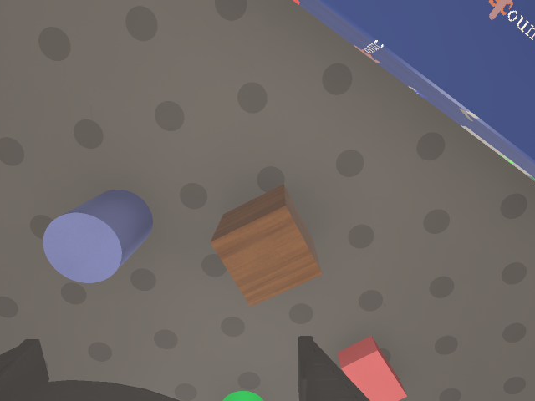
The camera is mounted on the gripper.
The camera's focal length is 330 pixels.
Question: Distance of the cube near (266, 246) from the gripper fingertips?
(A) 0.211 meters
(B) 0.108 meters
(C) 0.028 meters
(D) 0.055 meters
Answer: D

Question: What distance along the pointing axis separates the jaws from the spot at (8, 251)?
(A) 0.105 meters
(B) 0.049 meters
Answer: B

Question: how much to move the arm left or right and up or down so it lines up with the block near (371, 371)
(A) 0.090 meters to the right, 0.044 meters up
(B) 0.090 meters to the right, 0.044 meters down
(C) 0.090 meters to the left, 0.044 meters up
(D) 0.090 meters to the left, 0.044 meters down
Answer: B

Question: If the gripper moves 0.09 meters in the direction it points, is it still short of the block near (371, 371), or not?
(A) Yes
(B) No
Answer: B

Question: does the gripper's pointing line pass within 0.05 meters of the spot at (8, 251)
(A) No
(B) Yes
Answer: A

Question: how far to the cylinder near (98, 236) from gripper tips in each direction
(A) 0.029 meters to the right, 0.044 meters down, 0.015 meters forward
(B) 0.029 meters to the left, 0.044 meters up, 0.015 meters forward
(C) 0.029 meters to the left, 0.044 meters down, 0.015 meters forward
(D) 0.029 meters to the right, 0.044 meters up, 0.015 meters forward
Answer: B

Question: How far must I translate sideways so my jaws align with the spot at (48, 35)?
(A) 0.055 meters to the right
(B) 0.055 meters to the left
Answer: B

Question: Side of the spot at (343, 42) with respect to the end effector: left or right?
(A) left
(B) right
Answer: B

